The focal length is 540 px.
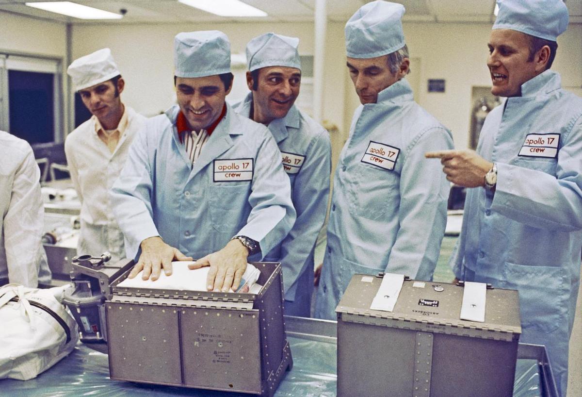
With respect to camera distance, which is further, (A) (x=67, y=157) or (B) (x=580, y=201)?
(A) (x=67, y=157)

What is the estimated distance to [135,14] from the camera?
6.19 metres

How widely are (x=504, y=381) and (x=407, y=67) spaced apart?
103 cm

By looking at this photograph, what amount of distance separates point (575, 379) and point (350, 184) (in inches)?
82.7

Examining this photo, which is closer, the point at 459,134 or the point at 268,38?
the point at 268,38

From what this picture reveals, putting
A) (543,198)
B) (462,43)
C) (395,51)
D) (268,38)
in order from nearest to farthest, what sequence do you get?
(543,198) → (395,51) → (268,38) → (462,43)

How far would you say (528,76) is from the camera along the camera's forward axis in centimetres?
159

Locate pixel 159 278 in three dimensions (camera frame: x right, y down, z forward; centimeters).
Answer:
(-32, 19, 130)

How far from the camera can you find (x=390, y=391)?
1158 mm

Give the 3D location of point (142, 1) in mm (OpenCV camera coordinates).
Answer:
(-1458, -1935, 5309)

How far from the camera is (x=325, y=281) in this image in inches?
73.0

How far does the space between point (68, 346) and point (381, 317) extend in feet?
2.85

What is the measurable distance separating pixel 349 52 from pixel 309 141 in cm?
40

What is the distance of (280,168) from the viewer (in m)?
1.70

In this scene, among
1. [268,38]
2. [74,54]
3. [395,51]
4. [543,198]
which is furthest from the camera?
[74,54]

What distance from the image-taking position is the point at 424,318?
1112mm

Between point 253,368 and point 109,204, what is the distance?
4.78ft

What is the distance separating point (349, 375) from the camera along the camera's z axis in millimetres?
1176

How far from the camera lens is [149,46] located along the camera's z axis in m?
7.06

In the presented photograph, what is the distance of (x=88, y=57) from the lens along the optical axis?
243 cm

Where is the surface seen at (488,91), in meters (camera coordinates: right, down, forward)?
(2.29, -1.24, 6.27)

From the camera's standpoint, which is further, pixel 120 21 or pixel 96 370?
pixel 120 21

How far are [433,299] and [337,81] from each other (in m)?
5.70
